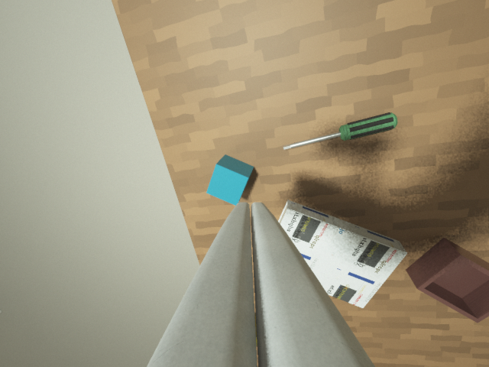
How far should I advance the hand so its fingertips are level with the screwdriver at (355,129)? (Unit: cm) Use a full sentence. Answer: Ignoring sideways offset, the screwdriver at (355,129) is ahead of the fingertips along the gripper's pointing direction by 15.6cm.
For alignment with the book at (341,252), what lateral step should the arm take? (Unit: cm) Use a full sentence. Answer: Laterally, the book at (341,252) lies away from the gripper tips by 13.7cm to the right.
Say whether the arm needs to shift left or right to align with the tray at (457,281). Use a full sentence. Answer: In the photo, the tray at (457,281) is found to the right of the gripper.
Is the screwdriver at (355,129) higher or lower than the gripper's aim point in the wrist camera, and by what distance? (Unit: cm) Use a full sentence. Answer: The TCP, moving up or down in the tool frame to center on the screwdriver at (355,129), needs to go 3.3cm up.
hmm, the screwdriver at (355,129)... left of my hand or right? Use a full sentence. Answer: Relative to my fingers, the screwdriver at (355,129) is on my right.
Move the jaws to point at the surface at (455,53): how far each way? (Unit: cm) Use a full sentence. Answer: To face the surface at (455,53) head-on, the hand should translate 22.2cm to the right and 11.3cm up.
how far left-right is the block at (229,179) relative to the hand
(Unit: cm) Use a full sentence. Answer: The left/right gap between the gripper fingers and the block at (229,179) measures 2.3cm to the left.
